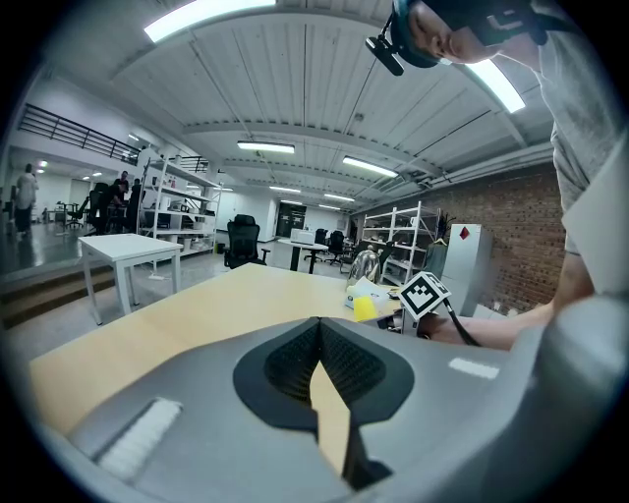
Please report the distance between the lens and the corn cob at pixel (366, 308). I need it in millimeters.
Around 329 millimeters.

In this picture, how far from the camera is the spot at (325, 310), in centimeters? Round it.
Around 49 centimeters.

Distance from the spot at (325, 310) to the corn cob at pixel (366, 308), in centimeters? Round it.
Around 19 centimeters.

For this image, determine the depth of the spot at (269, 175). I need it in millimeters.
Around 4554 millimeters.

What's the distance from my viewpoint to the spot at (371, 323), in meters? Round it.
Around 0.27 meters.

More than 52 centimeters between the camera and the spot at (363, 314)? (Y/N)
N.

